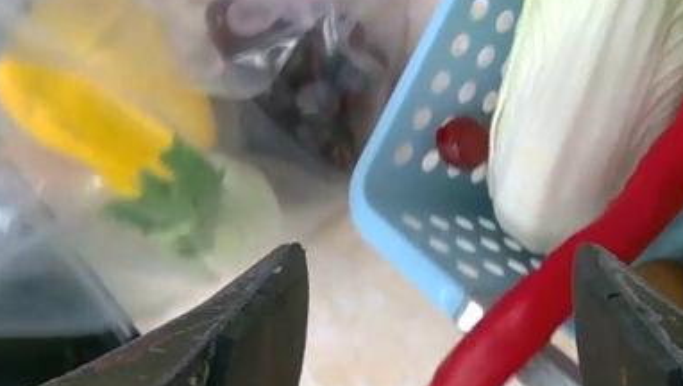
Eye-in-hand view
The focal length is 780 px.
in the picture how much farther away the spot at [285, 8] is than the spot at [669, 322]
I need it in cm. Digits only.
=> 25.3
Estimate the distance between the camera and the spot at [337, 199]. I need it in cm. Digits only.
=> 38.7
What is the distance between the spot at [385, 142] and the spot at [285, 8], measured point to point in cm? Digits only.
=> 10.7
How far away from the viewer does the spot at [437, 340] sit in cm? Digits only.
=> 35.3
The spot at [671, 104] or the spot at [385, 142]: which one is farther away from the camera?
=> spot at [385, 142]
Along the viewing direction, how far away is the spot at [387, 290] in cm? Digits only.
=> 37.6
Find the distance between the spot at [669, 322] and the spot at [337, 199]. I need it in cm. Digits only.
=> 29.2
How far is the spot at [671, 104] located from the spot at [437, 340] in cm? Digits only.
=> 16.6
